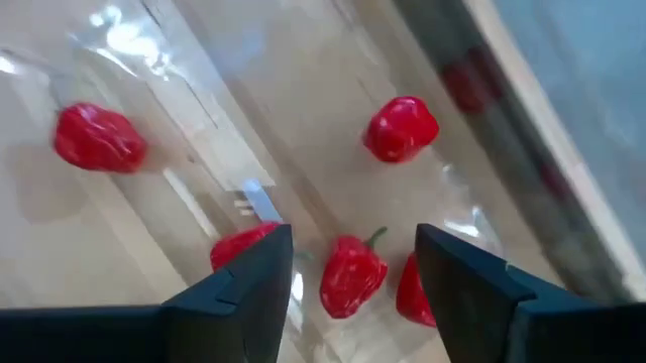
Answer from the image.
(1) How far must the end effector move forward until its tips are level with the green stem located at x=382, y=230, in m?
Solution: 0.055m
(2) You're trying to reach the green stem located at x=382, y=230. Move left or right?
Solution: Right
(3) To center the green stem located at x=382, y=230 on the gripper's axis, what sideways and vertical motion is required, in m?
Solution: Right 0.017m; down 0.027m
